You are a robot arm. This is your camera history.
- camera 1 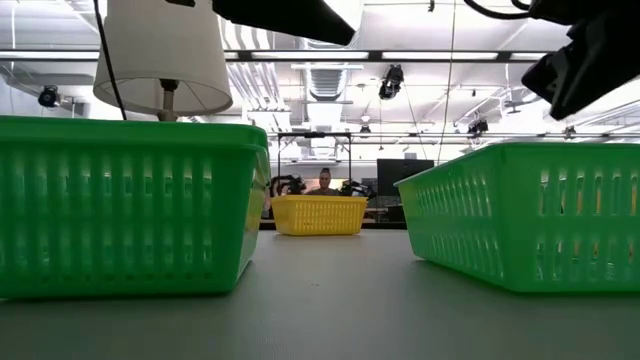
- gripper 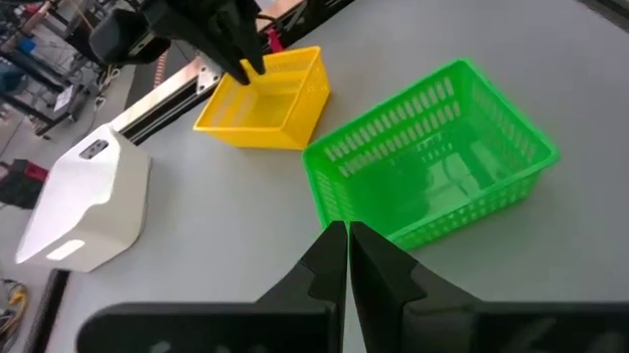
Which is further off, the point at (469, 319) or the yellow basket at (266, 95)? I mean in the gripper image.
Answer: The yellow basket at (266, 95) is the more distant one.
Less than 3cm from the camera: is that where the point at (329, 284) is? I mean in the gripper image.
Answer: No
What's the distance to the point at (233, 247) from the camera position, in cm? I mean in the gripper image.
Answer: The depth is 33.9cm.
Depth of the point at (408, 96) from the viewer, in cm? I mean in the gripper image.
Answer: Somewhere near 25.6cm.
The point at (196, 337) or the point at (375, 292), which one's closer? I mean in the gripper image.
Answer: The point at (196, 337) is nearer the lens.
